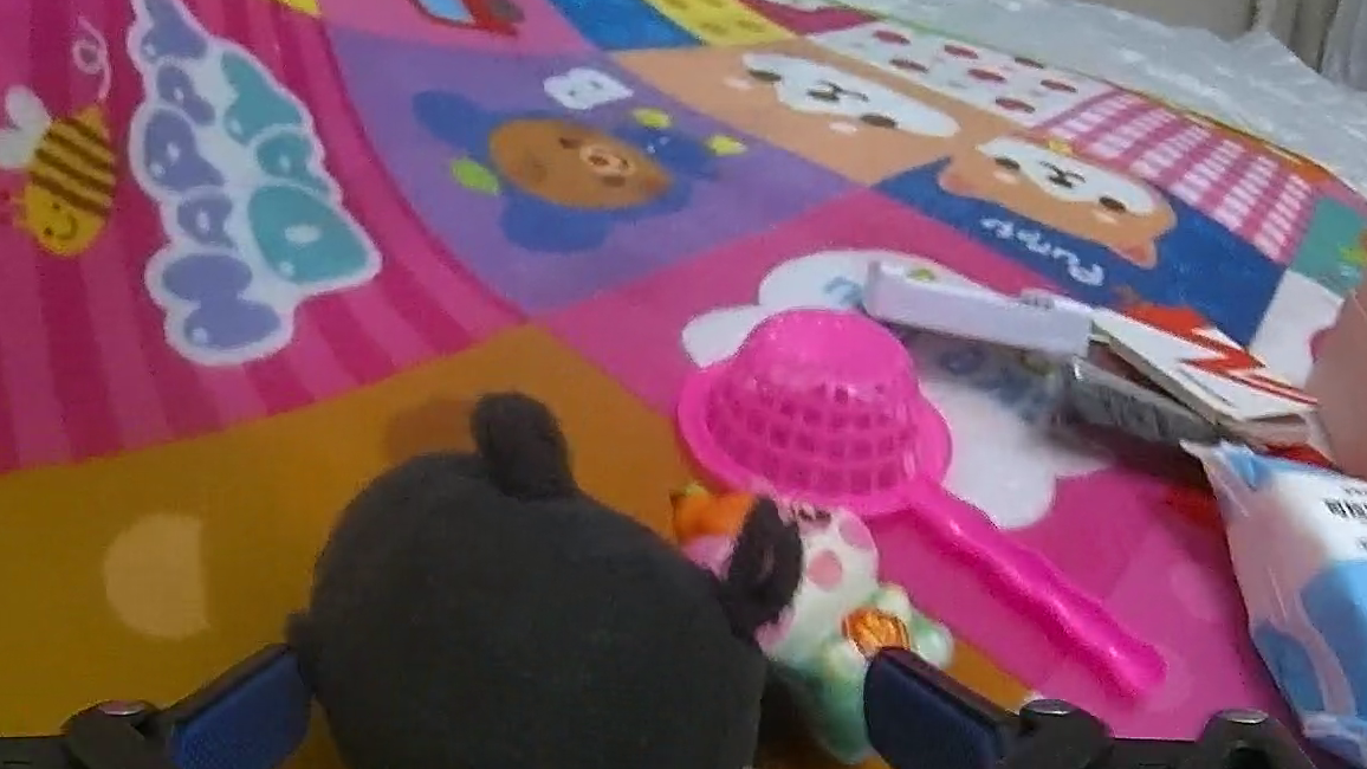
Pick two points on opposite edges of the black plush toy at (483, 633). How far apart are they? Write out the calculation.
Physical size: about 8.0 cm
Opposite edges: (317, 562), (757, 752)
Apparent size = sqrt((757 - 317)^2 + (752 - 562)^2) = 479 px
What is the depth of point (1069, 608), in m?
0.200
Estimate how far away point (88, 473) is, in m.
0.196
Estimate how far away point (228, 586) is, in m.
0.196
